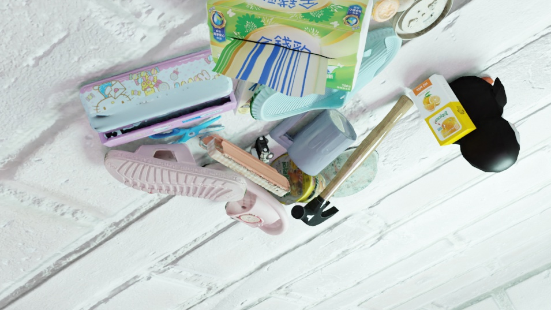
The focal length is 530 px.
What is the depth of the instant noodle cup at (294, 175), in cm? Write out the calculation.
Edges: (270, 163), (324, 186)
Physical span ≈ 11.7 cm
Apparent span = sqrt((324 - 270)^2 + (186 - 163)^2) = 59 px
Depth = focal length * physical span / apparent span = 530 * 11.7 / 59 = 105.1 cm
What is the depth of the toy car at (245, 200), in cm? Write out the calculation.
Edges: (247, 179), (247, 223)
Physical span ≈ 9.0 cm
Apparent span = 223 - 179 = 44 px
Depth = focal length * physical span / apparent span = 530 * 9.0 / 44 = 108.4 cm
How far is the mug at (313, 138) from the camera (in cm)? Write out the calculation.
Edges: (290, 159), (342, 114)
Physical span ≈ 12.4 cm
Apparent span = sqrt((342 - 290)^2 + (159 - 114)^2) = 69 px
Depth = focal length * physical span / apparent span = 530 * 12.4 / 69 = 95.2 cm
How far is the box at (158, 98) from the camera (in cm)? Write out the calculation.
Edges: (88, 121), (230, 78)
Physical span ≈ 21.9 cm
Apparent span = sqrt((230 - 88)^2 + (121 - 78)^2) = 148 px
Depth = focal length * physical span / apparent span = 530 * 21.9 / 148 = 78.4 cm
